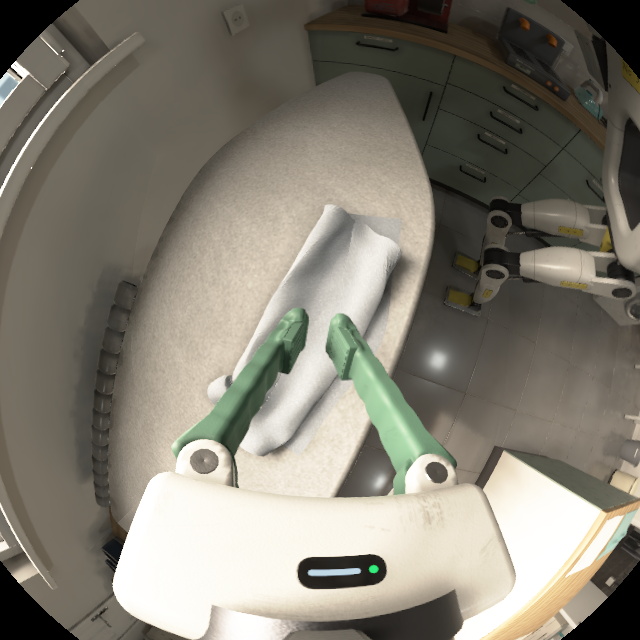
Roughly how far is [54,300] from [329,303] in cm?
48.8

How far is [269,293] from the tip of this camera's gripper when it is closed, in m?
0.12

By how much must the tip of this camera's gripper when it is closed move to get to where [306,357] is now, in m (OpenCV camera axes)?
(-0.012, 0.032, 0.077)

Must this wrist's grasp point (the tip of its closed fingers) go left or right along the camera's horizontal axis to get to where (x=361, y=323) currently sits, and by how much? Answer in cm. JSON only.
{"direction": "right", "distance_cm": 4.5}

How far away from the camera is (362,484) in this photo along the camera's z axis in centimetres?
103.5

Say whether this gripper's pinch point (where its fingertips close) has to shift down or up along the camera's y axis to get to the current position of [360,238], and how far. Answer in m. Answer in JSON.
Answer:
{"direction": "up", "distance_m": 0.100}

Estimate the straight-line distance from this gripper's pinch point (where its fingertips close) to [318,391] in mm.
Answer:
93

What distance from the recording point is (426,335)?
109.1cm

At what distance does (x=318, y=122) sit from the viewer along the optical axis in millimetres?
295

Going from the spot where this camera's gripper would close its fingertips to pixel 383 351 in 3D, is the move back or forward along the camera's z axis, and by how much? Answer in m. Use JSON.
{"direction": "forward", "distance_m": 0.074}

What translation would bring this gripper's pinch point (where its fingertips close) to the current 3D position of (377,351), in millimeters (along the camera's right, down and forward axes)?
(63, 26, 74)

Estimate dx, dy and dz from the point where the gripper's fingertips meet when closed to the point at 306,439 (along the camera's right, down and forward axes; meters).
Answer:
(-0.013, 0.125, 0.069)

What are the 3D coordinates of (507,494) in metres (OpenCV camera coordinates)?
(0.889, 0.827, 0.678)

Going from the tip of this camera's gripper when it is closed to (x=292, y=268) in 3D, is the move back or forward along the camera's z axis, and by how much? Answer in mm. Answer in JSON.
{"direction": "forward", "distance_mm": 72}

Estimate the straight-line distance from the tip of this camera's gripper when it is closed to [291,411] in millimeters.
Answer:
112

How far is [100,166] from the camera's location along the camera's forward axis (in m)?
0.23

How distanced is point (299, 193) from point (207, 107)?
17.55 inches

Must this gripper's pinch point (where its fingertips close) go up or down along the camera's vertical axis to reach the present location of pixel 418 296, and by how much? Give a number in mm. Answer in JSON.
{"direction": "up", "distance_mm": 34}

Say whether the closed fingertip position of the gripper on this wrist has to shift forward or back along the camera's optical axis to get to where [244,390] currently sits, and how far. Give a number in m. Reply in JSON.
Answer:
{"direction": "back", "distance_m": 0.081}

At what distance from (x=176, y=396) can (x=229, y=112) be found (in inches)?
27.36
